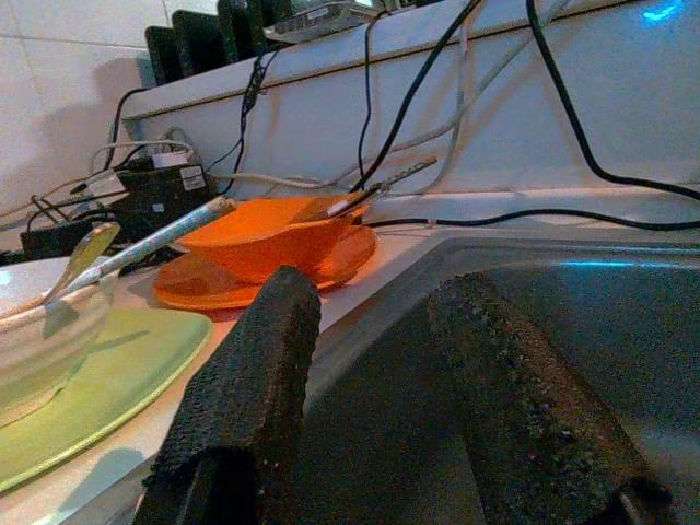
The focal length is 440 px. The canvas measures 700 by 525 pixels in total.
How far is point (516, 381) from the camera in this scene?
0.066 m

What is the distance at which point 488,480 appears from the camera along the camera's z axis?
7.1cm

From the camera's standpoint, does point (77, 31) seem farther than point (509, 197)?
Yes

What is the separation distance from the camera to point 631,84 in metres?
0.377

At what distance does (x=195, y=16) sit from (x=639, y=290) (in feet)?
2.360

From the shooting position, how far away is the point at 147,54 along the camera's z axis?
80.2 cm

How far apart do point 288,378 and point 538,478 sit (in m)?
0.039

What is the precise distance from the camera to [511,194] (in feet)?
1.530

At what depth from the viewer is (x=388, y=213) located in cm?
54.3

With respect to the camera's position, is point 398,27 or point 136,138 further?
point 136,138

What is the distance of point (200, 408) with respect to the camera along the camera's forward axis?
0.205 ft

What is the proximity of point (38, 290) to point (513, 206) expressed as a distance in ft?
1.391

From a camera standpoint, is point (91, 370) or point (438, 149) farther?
point (438, 149)

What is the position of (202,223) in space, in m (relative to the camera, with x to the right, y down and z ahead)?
(-0.072, -0.016, 0.216)

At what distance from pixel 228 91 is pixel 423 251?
1.256ft

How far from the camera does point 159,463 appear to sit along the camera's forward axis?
0.192ft

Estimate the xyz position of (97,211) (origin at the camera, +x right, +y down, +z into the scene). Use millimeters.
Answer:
(-342, -61, 595)
